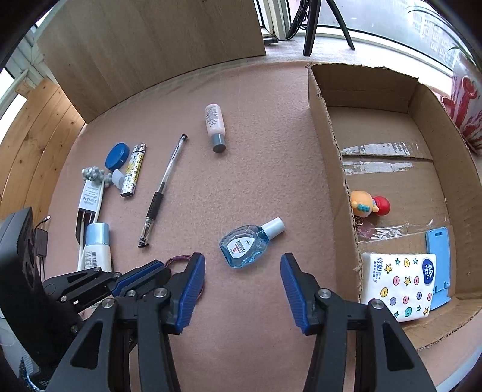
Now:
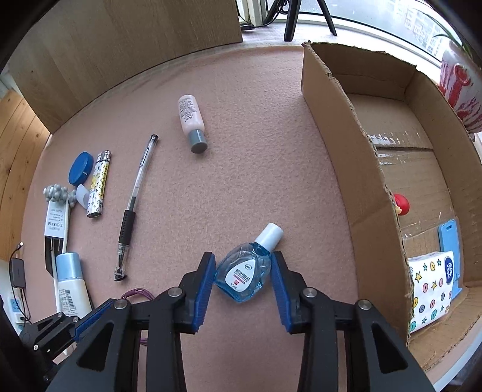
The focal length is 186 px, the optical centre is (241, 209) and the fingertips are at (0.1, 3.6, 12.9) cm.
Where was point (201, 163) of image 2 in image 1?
[220, 161]
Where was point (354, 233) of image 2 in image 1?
[336, 225]
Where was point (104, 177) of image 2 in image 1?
[139, 165]
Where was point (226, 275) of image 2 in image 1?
[228, 243]
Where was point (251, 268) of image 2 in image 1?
[250, 244]
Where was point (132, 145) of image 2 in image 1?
[164, 140]
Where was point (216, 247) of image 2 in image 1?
[223, 225]
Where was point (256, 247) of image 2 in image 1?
[259, 231]
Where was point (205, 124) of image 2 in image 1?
[226, 130]
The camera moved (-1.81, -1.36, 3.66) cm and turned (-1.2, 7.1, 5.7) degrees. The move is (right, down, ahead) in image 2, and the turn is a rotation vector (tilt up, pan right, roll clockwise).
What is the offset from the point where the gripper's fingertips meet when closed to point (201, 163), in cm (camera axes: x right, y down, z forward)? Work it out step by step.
In image 1: (220, 161)
Lens distortion: small
Corrected for the turn = (220, 161) rotated by (1.2, -7.1, -5.7) degrees = (191, 159)
Parallax in x = 191 - 201 = -10 px
Pixels from centre = 191 - 241 = -50 px
Depth = (focal length * move right - pixels from centre * move ahead) / parallax = (186 * (-1.81) - (-50) * 3.66) / (-10) = (-336.66 - (-183)) / (-10) = -153.66 / (-10) = 15.4 cm
Right of the camera ≈ -3.5 cm
Down from the camera ≈ -3.9 cm
From the fingertips = (right, down, depth) - fingertips = (-3.5, -3.9, 15.4) - (0.1, 3.6, 12.9) = (-3.6, -7.5, 2.5) cm
Between the fingers? no
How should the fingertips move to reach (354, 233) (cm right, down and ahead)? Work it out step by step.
In image 1: (336, 225)
Lens distortion: too large to triangulate
Depth by eye ≈ 11.3 cm
Right of the camera ≈ 7.9 cm
Down from the camera ≈ 1.7 cm
From the fingertips = (right, down, depth) - fingertips = (7.9, 1.7, 11.3) - (0.1, 3.6, 12.9) = (7.8, -1.9, -1.6) cm
Between the fingers? no
